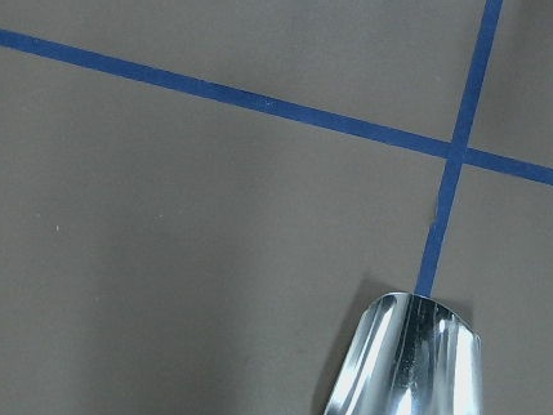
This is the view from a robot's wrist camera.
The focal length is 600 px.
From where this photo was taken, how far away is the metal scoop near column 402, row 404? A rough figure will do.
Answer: 33 cm.
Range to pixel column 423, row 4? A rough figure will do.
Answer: 35 cm.
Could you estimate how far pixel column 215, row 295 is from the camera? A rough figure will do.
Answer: 36 cm.
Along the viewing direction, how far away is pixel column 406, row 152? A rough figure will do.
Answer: 35 cm.
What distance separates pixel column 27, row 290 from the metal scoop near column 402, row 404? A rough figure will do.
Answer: 23 cm.
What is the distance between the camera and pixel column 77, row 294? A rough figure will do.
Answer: 36 cm.
